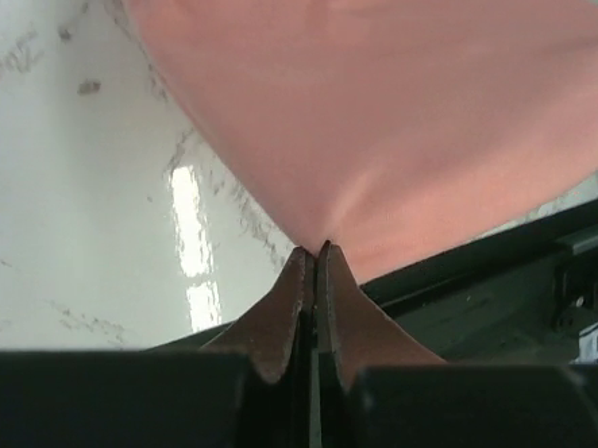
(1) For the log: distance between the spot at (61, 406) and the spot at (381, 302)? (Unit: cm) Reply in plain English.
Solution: The spot at (381, 302) lies at a distance from the spot at (61, 406) of about 34.5 centimetres.
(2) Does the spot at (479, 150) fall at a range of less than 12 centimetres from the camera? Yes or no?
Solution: No.
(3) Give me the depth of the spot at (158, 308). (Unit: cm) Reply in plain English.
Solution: Relative to the camera, the spot at (158, 308) sits at a depth of 28.9 centimetres.
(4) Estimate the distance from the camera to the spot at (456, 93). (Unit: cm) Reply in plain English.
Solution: The spot at (456, 93) is at a depth of 20.6 centimetres.
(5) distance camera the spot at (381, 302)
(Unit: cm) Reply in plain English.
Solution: Measured from the camera, the spot at (381, 302) is 36.8 centimetres away.
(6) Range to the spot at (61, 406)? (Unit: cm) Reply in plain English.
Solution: The distance from the camera to the spot at (61, 406) is 3.3 centimetres.
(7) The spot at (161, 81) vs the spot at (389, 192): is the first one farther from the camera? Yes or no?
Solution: Yes.
